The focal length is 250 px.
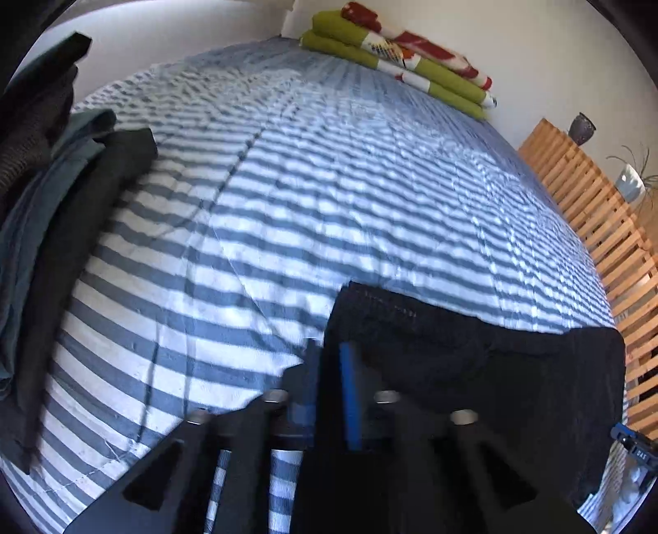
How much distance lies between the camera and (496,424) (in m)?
0.126

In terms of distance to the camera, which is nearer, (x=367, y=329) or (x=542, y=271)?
(x=367, y=329)

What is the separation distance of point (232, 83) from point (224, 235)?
0.367 metres

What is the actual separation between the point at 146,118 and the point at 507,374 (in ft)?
1.531

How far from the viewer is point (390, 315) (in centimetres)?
14.3

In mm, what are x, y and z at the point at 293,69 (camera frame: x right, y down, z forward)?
(-90, -520, 462)

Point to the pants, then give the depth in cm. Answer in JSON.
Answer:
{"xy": [473, 370], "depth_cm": 14.4}

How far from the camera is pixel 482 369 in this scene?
0.146 m

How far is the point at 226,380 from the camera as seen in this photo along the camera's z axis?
0.102 meters

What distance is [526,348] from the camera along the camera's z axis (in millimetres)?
168

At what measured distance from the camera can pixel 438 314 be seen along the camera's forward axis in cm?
15.3

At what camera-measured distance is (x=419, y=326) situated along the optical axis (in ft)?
0.473

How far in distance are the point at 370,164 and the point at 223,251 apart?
0.560 feet

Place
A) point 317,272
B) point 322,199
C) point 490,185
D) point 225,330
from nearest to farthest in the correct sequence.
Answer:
point 225,330, point 317,272, point 322,199, point 490,185

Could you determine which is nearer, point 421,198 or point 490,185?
point 421,198

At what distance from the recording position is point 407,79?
74.9 cm

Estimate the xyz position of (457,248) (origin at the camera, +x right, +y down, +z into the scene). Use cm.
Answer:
(11.3, -2.7, 20.5)

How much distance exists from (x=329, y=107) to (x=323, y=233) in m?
0.253
